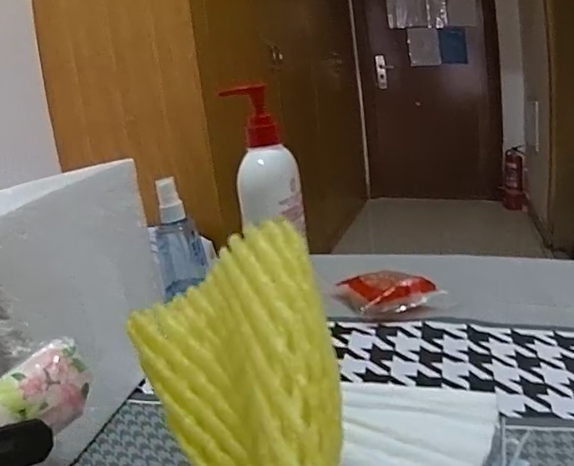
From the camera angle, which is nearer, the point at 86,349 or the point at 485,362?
the point at 86,349

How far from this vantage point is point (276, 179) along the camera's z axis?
0.40 metres

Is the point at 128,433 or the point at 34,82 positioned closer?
the point at 128,433

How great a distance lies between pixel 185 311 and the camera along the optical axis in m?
0.14

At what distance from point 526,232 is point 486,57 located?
1368mm

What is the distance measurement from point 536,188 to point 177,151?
2.38 meters

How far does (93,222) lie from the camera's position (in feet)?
1.06

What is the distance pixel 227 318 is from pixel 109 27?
1.61 m

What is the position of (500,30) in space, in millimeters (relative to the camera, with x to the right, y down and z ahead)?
(1490, -1581, 3321)

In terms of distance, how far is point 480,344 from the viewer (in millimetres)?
354

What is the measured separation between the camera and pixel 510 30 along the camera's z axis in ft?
10.81

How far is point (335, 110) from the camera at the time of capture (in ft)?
10.14

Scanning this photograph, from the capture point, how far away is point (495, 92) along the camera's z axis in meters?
3.48

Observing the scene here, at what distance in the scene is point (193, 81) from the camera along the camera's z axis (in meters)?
1.46

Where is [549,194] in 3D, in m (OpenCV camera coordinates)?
(1.437, -0.293, 2.601)

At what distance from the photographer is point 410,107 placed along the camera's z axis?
3709 millimetres

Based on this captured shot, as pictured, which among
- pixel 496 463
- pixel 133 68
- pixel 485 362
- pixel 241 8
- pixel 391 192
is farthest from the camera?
pixel 391 192

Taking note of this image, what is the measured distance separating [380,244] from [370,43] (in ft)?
5.55

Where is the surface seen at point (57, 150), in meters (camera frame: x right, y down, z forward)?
(-0.793, -0.334, 1.676)

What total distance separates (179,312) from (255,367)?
3.6 cm

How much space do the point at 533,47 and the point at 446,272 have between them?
2.95 meters

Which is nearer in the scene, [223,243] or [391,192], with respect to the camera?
[223,243]

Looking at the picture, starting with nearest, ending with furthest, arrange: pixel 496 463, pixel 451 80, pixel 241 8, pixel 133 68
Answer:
pixel 496 463, pixel 133 68, pixel 241 8, pixel 451 80
